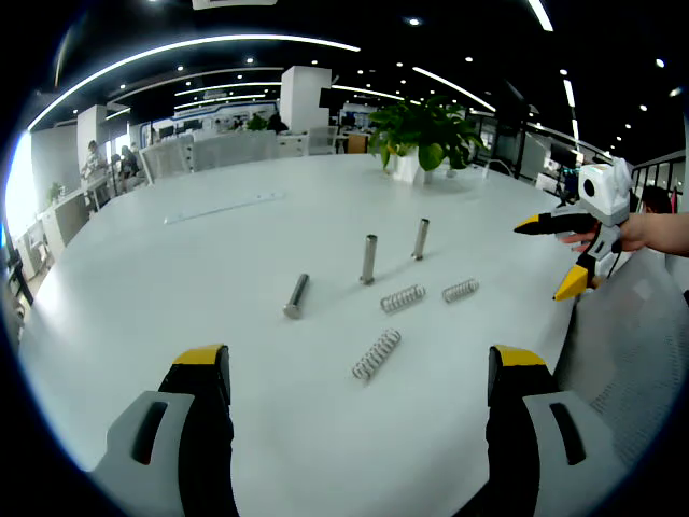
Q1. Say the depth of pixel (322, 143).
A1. ~3.08 metres

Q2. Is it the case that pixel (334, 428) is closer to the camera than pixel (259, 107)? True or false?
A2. True

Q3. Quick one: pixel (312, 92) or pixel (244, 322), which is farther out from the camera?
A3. Pixel (312, 92)

